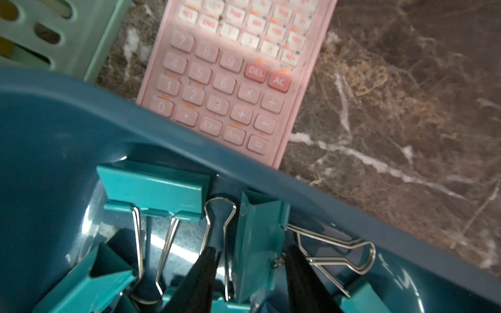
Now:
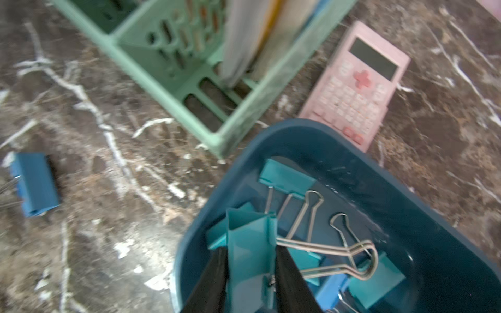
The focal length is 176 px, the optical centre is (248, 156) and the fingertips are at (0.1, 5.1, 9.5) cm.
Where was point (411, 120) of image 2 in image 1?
[400, 13]
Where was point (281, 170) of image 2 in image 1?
[138, 182]
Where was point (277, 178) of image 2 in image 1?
[139, 195]
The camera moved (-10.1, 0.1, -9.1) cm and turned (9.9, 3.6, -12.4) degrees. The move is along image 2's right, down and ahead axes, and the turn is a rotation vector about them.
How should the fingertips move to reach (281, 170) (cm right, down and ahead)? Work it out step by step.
Match in image 1: (138, 182)
Lens distortion: small
Corrected for the turn = (138, 182) rotated by (-9.9, -3.6, 12.4) degrees = (112, 188)
Shift in x = 112 - 281 = -169 px
Pixels from centre = 112 - 248 = -136 px
Depth = (focal length · move right - pixels from centre · move ahead) / shift = (176 · (-10.1) - (-136) · (-9.1)) / (-169) = (-1777.6 - 1237.6) / (-169) = -3015.2 / (-169) = 17.8 cm
Right of the camera = (x - centre x) · depth / focal length = (281 - 248) · 17.8 / 176 = 3.3 cm
Down from the camera = (y - centre y) · depth / focal length = (170 - 156) · 17.8 / 176 = 1.4 cm
From the fingertips = (right, down, depth) - fingertips = (3.3, 1.4, 17.8) - (0.1, 5.1, 9.5) = (3.2, -3.7, 8.3) cm
Between the fingers? no
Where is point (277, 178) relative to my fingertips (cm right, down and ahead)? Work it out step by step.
Match in image 1: (139, 195)
Lens distortion: small
Corrected for the turn = (139, 195) rotated by (-9.9, -3.6, 12.4) degrees = (108, 202)
Shift in x = 108 - 277 = -169 px
Pixels from centre = 108 - 248 = -140 px
Depth = (focal length · move right - pixels from centre · move ahead) / shift = (176 · (-10.1) - (-140) · (-9.1)) / (-169) = (-1777.6 - 1274) / (-169) = -3051.6 / (-169) = 18.1 cm
Right of the camera ≈ 3.0 cm
Down from the camera ≈ 2.0 cm
From the fingertips = (right, down, depth) - fingertips = (3.0, 2.0, 18.1) - (0.1, 5.1, 9.5) = (2.9, -3.1, 8.6) cm
Between the fingers? no
